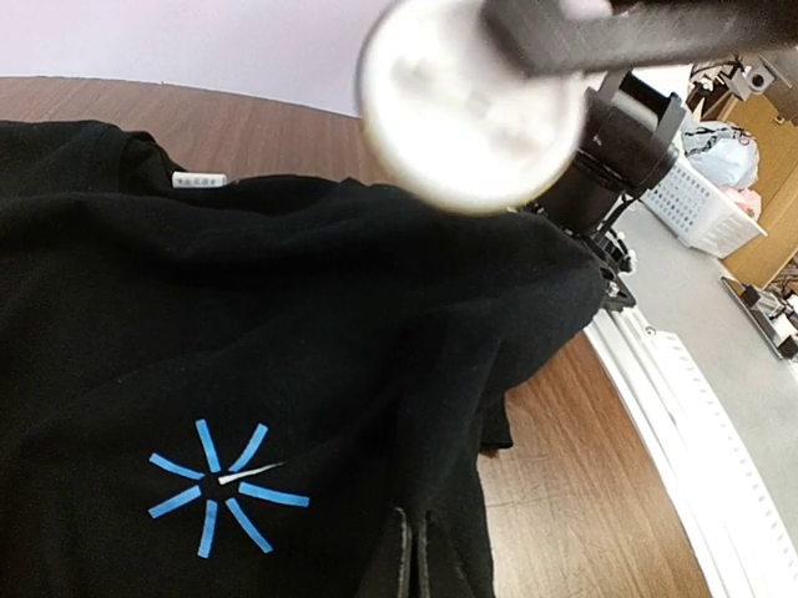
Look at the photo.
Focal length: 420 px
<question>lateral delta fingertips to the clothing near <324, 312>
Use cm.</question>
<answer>3.6 cm to the left</answer>
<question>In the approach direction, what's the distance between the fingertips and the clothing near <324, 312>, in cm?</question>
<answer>8.8 cm</answer>
